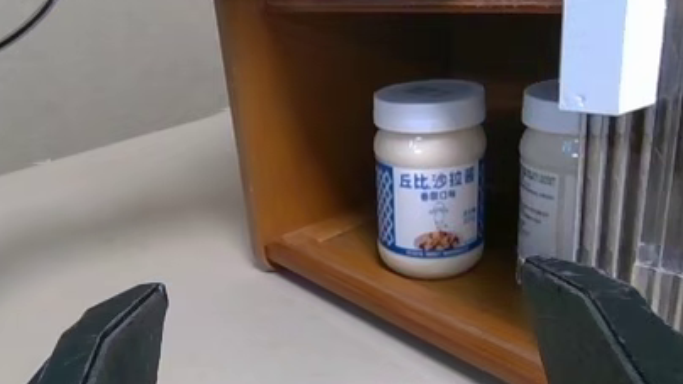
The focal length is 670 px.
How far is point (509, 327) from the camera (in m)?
0.283
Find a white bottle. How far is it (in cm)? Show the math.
Position in the image: (430, 139)
Edge pixels: (430, 82), (430, 278)
Apparent span = 278 - 82 = 196 px
Physical span ~ 9.8 cm
Distance from the camera = focal length * physical span / apparent span = 670 * 9.8 / 196 = 33.5 cm
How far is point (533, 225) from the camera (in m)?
0.316
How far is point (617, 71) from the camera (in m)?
0.184
